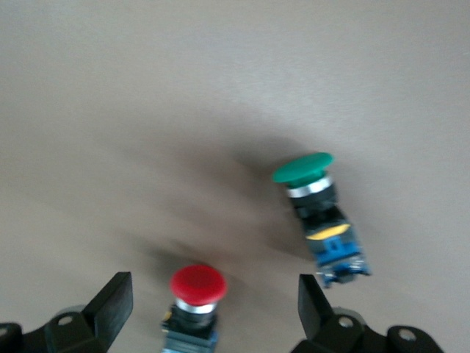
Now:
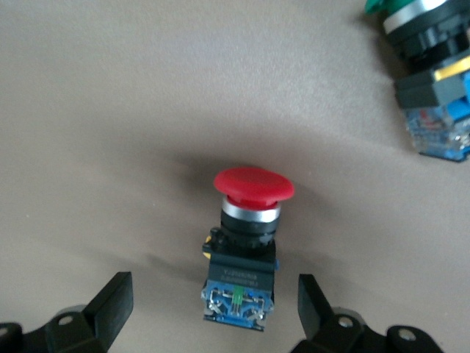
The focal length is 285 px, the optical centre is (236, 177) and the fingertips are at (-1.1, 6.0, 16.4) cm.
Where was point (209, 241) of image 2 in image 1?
[168, 319]
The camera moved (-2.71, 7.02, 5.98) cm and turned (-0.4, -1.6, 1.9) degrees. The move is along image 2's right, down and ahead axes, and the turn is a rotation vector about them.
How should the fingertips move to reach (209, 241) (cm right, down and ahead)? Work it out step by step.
Same point in image 1: (168, 319)
Lens distortion: small
Corrected for the turn = (168, 319) rotated by (0.4, 1.6, -1.9) degrees = (181, 318)
Shift in y = 318 − 241 = 77 px
Pixels from centre = 318 − 177 = 141 px
Depth = (focal length × move down − pixels from centre × move ahead) / shift = (285 × 7.02 − 141 × 5.98) / 77 = (2000.7 − 843.18) / 77 = 1157.52 / 77 = 15.0 cm
Right of the camera = (x − centre x) × depth / focal length = (209 − 236) × 15.0 / 285 = -1.4 cm
Down from the camera = (y − centre y) × depth / focal length = (241 − 177) × 15.0 / 285 = 3.4 cm
From the fingertips = (right, down, depth) − fingertips = (-1.4, 3.4, 15.0) − (-1.1, 6.0, 16.4) = (-0.3, -2.6, -1.4) cm
Would the fingertips close on that exact spot? no
